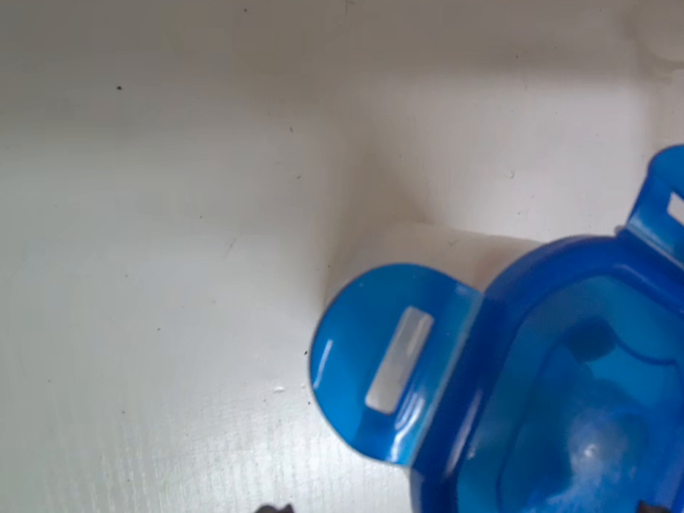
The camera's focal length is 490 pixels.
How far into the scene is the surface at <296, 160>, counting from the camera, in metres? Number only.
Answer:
0.220
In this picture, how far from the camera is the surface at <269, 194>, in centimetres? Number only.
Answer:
22.0
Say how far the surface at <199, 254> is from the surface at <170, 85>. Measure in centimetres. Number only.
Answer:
6.1
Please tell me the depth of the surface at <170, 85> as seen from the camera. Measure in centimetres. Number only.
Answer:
20.7
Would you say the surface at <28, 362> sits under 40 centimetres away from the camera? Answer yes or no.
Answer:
Yes
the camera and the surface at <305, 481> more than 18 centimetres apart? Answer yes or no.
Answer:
Yes
